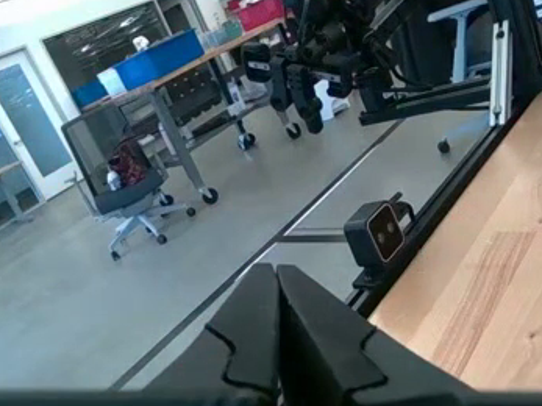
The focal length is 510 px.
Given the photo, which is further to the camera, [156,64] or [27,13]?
[27,13]

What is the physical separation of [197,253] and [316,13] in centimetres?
235.0

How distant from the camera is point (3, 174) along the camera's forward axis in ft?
16.166

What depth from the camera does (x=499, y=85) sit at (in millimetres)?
697

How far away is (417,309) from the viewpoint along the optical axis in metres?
0.408

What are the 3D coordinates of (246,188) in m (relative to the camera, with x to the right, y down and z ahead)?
(-0.198, -0.114, 3.881)

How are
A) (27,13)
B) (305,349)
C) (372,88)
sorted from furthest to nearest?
1. (27,13)
2. (372,88)
3. (305,349)

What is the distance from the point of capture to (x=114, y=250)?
3.814m

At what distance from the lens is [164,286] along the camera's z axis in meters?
2.797

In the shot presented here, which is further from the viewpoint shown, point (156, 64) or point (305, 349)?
point (156, 64)

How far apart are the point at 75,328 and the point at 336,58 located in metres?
2.446

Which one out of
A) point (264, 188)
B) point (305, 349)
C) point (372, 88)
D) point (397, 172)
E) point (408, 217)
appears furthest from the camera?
point (264, 188)

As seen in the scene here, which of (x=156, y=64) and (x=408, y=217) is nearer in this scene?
(x=408, y=217)

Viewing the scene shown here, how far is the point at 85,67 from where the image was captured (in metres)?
5.265

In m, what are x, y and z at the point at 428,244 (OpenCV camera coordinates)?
(0.147, 0.039, 0.490)

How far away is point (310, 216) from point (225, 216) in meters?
0.779

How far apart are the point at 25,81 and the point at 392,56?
5.087m

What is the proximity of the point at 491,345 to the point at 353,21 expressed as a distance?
0.643 metres

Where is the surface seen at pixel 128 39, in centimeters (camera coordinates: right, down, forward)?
(-155.8, -178.4, 543.3)

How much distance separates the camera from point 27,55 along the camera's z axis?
16.503 feet

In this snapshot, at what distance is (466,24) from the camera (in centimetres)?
230.2

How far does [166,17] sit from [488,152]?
18.156 ft

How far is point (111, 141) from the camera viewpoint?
3.262 meters
